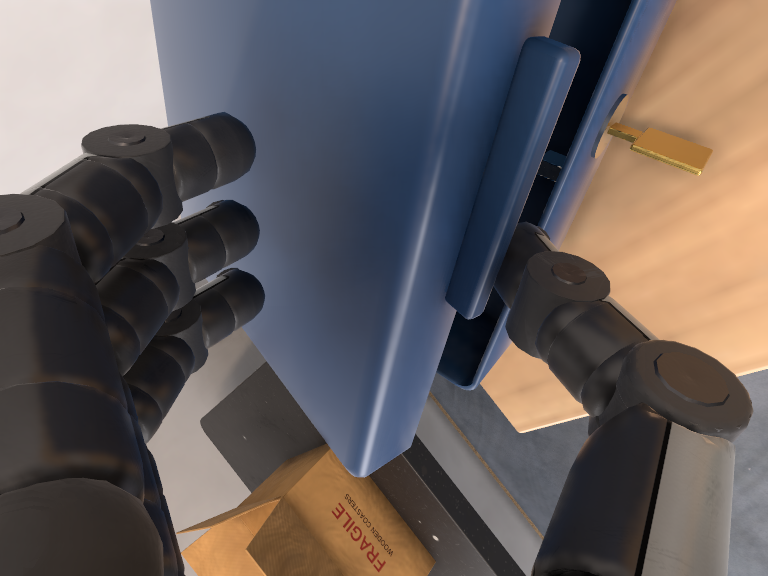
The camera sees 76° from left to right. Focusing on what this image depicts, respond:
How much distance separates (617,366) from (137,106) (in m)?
0.595

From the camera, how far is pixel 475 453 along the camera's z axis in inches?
73.25

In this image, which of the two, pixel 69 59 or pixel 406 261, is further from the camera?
pixel 69 59

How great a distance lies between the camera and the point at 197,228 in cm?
11.6

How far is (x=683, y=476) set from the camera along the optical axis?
7.2cm

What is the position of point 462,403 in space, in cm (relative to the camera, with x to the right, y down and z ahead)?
(28.5, 41.9, 177.1)

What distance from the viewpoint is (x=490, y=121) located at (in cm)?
10.3

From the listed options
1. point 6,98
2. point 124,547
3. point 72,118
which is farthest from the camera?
point 72,118

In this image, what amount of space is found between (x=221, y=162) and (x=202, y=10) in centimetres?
8.4

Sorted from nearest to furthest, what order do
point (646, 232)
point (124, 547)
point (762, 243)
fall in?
1. point (124, 547)
2. point (762, 243)
3. point (646, 232)

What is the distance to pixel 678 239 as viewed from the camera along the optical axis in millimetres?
195

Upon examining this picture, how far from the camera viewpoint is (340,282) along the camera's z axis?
0.474ft

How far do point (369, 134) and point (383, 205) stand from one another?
1.6cm

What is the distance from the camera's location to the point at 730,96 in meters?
0.165

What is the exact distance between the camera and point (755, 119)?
164 millimetres

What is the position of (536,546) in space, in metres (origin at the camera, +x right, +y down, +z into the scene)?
(0.573, 0.971, 1.832)

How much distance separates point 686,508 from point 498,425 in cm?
174.1

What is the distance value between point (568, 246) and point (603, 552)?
0.588 feet

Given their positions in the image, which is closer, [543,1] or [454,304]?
[543,1]

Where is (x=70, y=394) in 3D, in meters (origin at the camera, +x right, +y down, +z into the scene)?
(-0.032, 0.011, 0.049)

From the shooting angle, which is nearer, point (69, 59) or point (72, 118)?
point (69, 59)

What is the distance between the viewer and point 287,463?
980mm

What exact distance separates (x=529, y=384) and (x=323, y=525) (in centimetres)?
60.9
